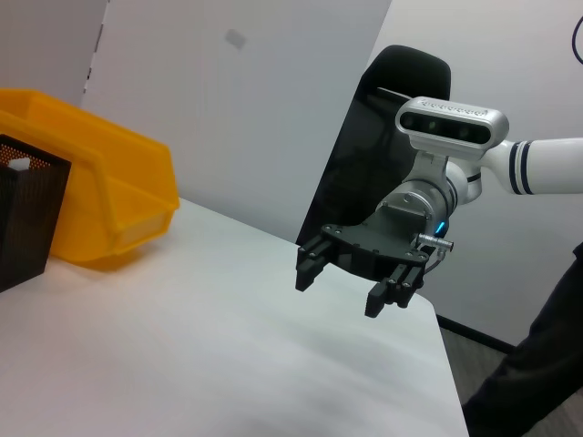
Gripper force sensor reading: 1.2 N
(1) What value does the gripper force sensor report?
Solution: 1.2 N
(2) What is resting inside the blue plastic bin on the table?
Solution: The plastic bin on the table is yellow, not blue, and its contents cannot be clearly seen.
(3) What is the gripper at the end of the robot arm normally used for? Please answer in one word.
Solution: Grasping
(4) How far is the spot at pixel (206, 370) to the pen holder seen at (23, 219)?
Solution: 19.1cm
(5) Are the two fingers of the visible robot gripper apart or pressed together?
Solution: The two fingers of the gripper are apart.
